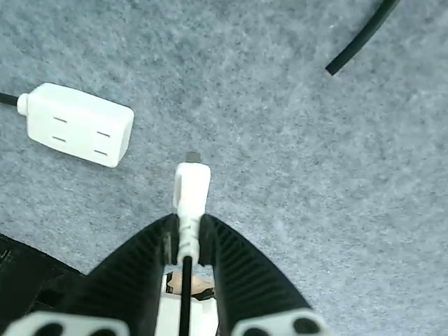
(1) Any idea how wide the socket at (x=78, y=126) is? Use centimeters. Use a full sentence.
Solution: The socket at (x=78, y=126) has a width of 3.4 centimeters.
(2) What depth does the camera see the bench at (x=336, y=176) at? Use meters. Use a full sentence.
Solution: The range from the camera to the bench at (x=336, y=176) is 0.197 meters.
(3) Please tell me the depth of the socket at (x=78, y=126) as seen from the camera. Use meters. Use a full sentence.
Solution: The distance between the lens and the socket at (x=78, y=126) is 0.165 meters.
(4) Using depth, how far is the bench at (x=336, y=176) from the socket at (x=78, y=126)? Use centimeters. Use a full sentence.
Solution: The Euclidean distance from the bench at (x=336, y=176) to the socket at (x=78, y=126) measures 15.1 centimeters.
